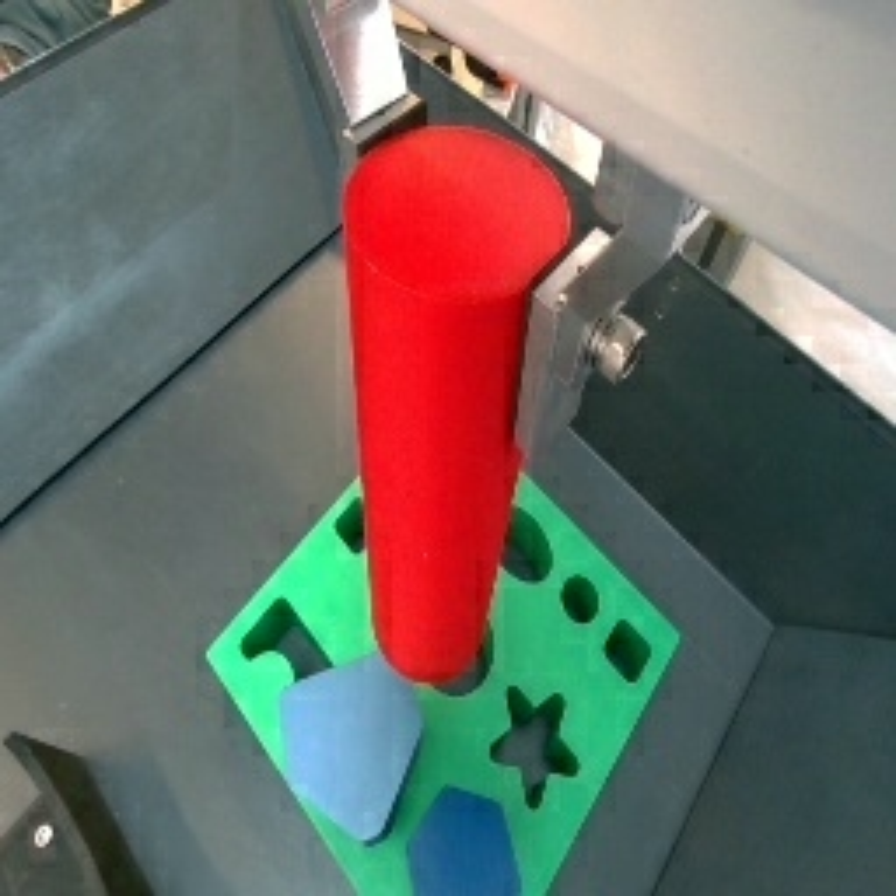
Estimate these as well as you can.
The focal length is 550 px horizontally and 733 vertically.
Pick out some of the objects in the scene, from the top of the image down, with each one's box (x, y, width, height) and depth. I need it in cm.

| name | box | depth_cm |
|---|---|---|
| green shape sorting board | [206, 476, 473, 420] | 37.2 |
| blue pentagon block | [280, 654, 144, 190] | 25.0 |
| blue pentagon block | [406, 788, 116, 108] | 23.0 |

